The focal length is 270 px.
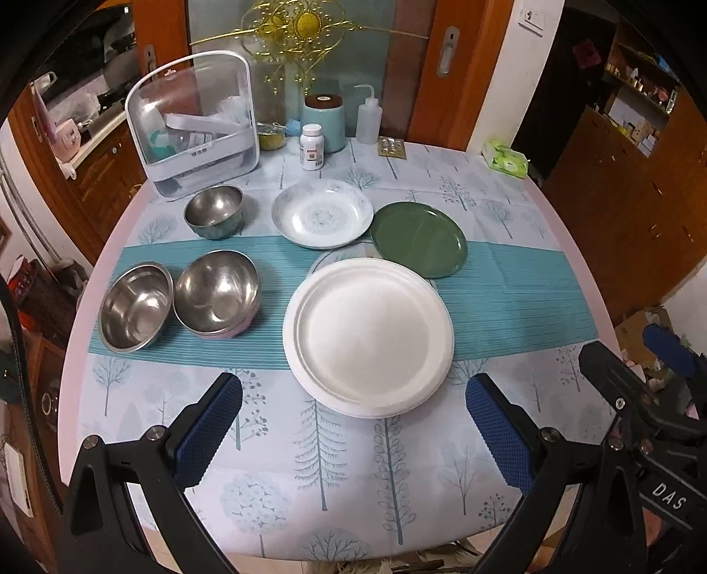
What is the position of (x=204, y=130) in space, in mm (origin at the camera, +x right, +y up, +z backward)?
(-283, 325, -394)

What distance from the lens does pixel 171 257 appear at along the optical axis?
1.337ft

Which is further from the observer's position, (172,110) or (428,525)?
(172,110)

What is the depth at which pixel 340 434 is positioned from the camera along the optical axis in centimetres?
30.1

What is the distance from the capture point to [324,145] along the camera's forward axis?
563mm

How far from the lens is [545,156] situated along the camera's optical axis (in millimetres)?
2084

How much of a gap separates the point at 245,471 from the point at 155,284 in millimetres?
306

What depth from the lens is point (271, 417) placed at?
303 millimetres

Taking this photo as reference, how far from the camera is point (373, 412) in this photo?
0.303 metres

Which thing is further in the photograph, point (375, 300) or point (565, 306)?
point (565, 306)

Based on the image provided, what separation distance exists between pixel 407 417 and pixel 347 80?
0.762 m

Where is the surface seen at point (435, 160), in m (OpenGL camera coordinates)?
(0.223, 0.372, -0.633)

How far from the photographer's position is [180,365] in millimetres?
319

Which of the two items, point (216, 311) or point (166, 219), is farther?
point (166, 219)

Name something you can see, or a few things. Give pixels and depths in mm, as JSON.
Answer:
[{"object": "white plate", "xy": [369, 338], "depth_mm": 368}, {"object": "patterned plate", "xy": [328, 260], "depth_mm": 430}]

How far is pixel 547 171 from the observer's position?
2122mm

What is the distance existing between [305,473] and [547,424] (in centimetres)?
36.6

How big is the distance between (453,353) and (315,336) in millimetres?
187
